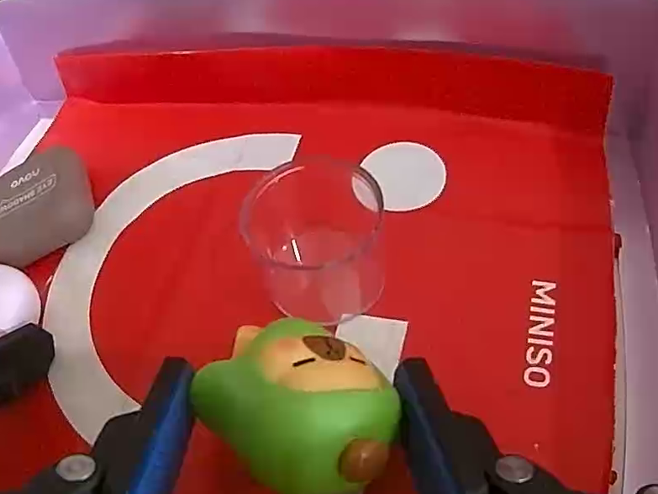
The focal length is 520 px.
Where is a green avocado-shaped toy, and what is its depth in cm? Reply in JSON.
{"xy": [297, 401], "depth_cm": 9.8}
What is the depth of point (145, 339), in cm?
16.0
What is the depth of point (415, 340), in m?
0.14
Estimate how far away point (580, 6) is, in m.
0.15
